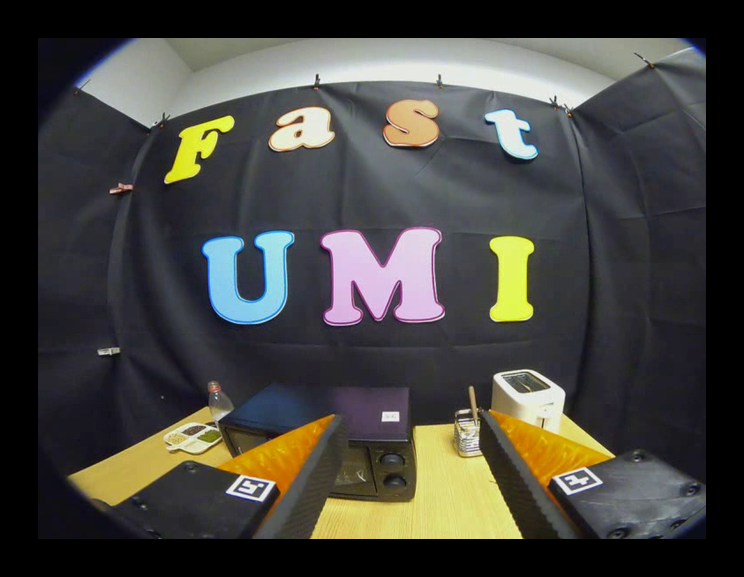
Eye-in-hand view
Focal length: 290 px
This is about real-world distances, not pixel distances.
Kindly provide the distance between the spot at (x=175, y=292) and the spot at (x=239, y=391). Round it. 0.45 meters
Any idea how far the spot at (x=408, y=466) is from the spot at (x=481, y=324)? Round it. 0.58 meters
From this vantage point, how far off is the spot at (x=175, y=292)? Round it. 0.86 meters
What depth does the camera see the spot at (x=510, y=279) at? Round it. 0.84 meters
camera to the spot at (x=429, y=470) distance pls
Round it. 0.48 meters
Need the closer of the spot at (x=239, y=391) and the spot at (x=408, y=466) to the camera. the spot at (x=408, y=466)
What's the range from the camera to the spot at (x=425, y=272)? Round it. 0.84 meters
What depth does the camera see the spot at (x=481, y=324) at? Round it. 0.83 meters
